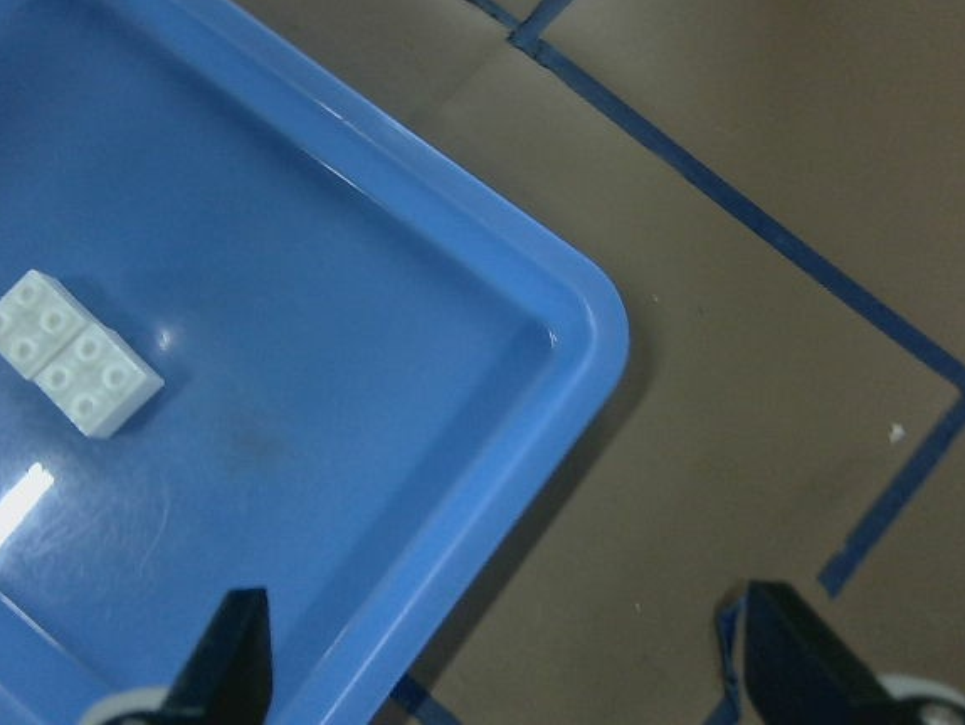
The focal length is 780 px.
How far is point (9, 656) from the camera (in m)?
0.291
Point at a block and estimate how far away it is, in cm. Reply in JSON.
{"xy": [96, 379], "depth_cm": 30.2}
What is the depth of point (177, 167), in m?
0.338
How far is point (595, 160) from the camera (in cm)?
33.5
